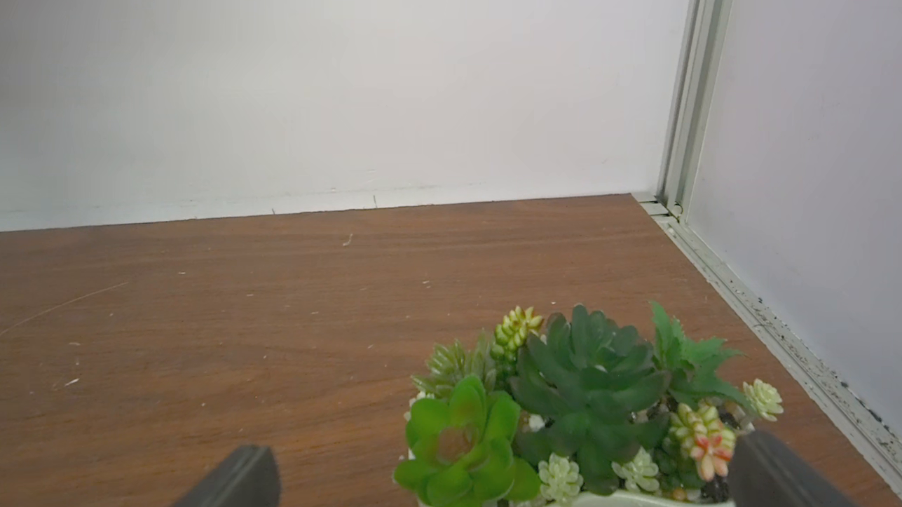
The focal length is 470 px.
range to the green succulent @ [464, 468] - 17.7 centimeters
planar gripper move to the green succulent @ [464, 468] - left 0.6 centimeters and down 7.7 centimeters
